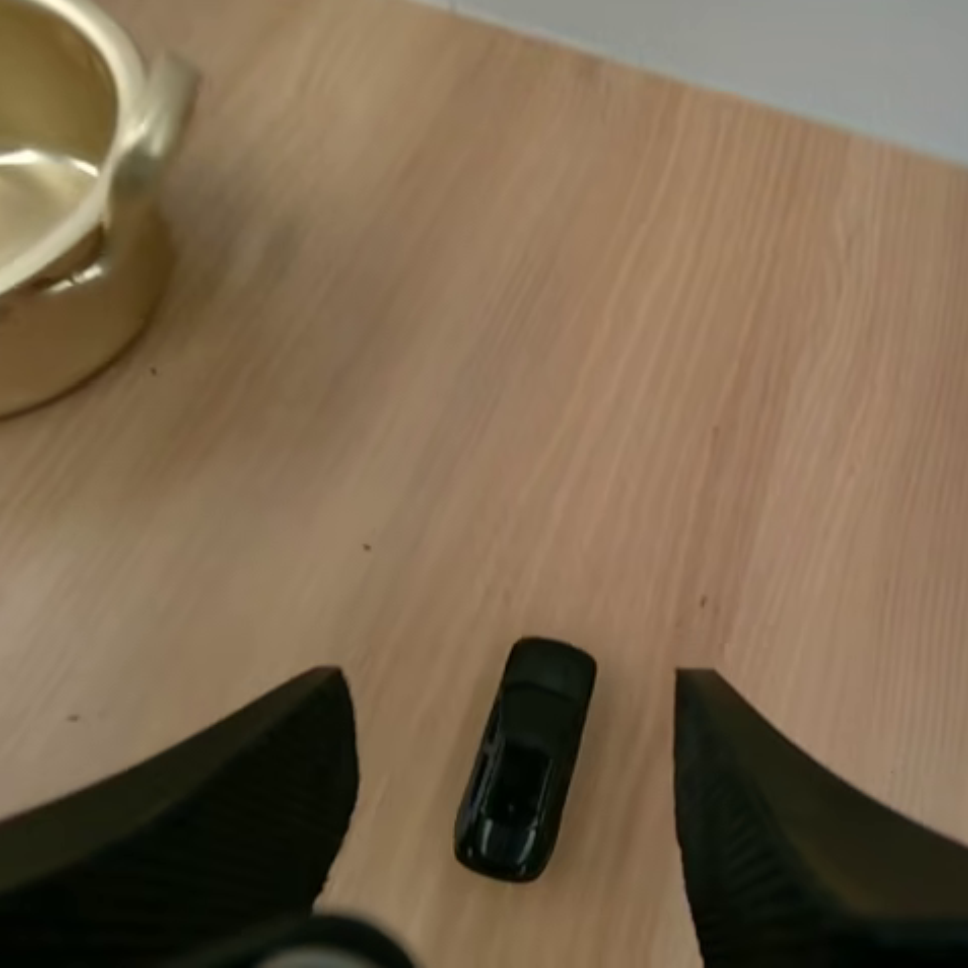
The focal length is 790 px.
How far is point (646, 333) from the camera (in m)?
0.307
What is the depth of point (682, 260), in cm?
32.5
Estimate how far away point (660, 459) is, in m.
0.284
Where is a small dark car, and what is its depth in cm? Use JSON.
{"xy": [510, 810], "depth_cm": 20.9}
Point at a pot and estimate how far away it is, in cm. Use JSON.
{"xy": [63, 126], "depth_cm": 29.4}
